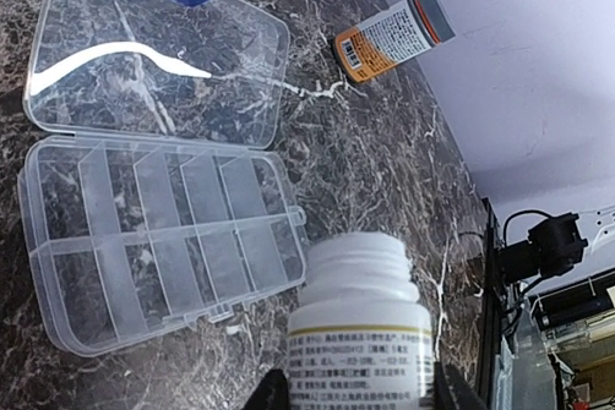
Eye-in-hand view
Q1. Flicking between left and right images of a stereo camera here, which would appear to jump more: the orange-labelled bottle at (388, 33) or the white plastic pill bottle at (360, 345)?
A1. The white plastic pill bottle

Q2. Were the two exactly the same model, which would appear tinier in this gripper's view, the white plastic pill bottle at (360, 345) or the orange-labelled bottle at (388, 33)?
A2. The orange-labelled bottle

